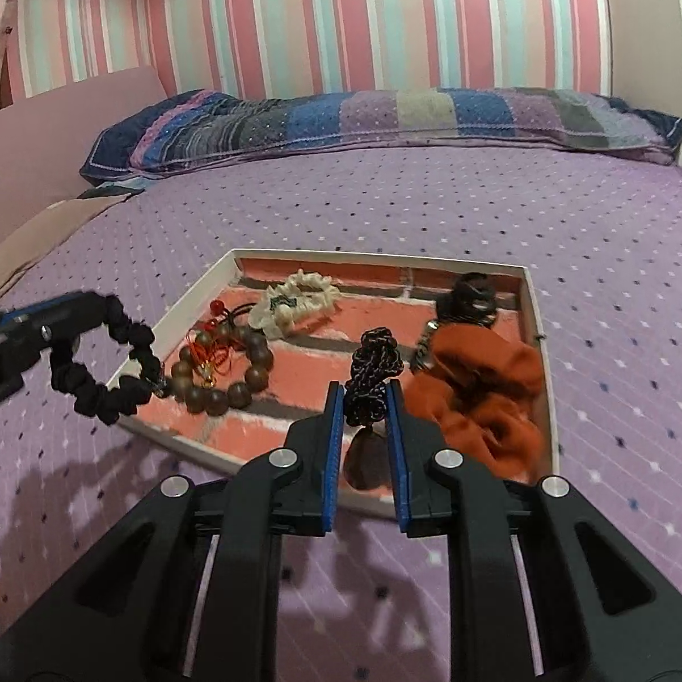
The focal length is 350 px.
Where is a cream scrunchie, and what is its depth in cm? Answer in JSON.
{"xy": [292, 302], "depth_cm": 31.6}
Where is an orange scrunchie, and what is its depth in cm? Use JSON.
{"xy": [479, 393], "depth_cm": 17.8}
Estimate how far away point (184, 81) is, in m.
1.397
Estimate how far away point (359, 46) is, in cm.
121.8
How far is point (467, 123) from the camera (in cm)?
82.2
